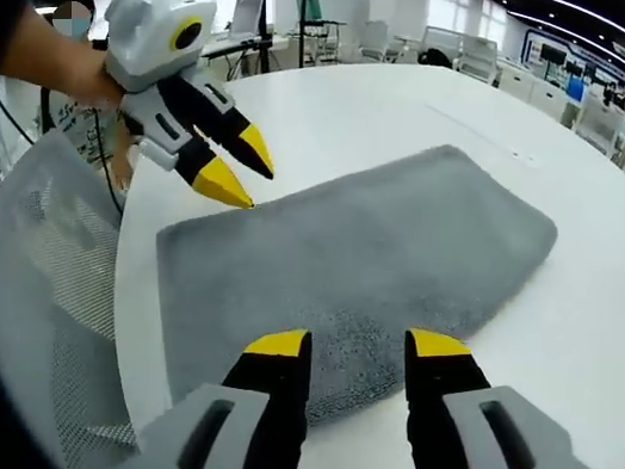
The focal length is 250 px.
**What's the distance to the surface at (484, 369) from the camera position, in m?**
0.131m

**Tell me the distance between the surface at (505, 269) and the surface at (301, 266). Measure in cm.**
18.8cm

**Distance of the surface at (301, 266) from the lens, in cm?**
20.8cm

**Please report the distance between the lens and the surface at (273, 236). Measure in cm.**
23.2cm

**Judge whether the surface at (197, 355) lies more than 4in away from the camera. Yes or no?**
yes

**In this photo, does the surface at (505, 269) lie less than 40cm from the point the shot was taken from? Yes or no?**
yes

